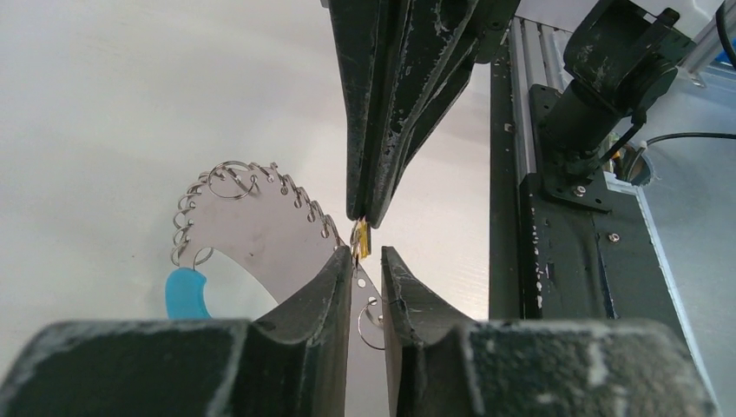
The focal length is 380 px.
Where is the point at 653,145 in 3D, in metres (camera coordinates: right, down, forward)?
(0.347, -0.081, 0.456)

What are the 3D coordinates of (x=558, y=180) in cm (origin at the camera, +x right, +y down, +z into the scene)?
(18.7, -3.1, 37.2)

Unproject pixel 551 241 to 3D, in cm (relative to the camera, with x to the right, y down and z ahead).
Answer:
(16.1, 2.6, 33.2)

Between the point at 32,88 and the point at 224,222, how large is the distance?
1.055 feet

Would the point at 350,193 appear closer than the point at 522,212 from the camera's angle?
Yes

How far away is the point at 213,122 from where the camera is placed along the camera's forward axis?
357 mm

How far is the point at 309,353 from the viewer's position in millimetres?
48

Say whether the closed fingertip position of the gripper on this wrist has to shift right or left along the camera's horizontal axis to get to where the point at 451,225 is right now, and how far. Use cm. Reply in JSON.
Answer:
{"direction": "right", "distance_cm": 7.3}

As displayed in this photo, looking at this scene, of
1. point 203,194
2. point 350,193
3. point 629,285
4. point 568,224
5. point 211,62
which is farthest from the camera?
point 211,62

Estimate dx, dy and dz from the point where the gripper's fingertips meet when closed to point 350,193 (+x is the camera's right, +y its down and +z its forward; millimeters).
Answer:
(-6, -24, -10)

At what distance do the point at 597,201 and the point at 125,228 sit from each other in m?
0.420

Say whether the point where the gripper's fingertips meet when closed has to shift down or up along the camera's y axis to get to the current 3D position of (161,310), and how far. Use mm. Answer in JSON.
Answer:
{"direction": "down", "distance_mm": 48}

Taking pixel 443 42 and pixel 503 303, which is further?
pixel 503 303

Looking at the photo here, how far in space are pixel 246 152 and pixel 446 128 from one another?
0.694ft

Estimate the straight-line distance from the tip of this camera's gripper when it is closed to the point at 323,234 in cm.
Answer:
2.5

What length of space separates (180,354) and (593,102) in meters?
0.416

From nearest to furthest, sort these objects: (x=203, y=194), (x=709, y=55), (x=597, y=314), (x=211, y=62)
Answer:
1. (x=203, y=194)
2. (x=597, y=314)
3. (x=211, y=62)
4. (x=709, y=55)

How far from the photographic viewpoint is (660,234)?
14.31 inches

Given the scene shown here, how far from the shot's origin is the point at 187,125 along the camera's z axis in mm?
349

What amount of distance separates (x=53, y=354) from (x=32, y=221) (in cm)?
31.8

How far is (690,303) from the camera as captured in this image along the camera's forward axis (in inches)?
12.48

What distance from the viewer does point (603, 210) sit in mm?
362

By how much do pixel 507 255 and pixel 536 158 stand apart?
12.7 centimetres

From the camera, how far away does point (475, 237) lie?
326mm

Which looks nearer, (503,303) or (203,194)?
(203,194)

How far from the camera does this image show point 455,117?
0.425 m

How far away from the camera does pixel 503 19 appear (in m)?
0.136
